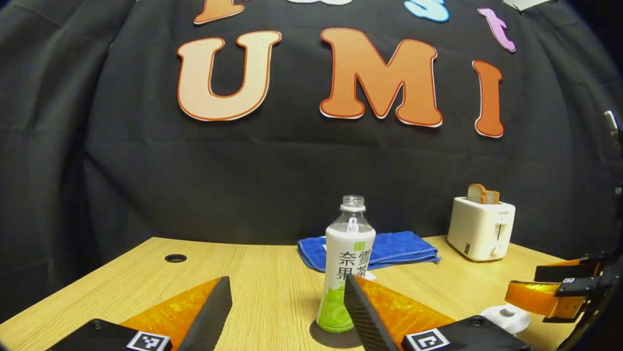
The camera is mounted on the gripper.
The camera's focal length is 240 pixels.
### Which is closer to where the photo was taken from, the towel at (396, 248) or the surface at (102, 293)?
The surface at (102, 293)

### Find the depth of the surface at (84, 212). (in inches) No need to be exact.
21 inches

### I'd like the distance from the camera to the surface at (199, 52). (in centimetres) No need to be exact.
57 centimetres

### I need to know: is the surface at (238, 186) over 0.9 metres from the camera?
No

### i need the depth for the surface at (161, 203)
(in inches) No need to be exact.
23 inches

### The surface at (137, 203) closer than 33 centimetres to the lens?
No

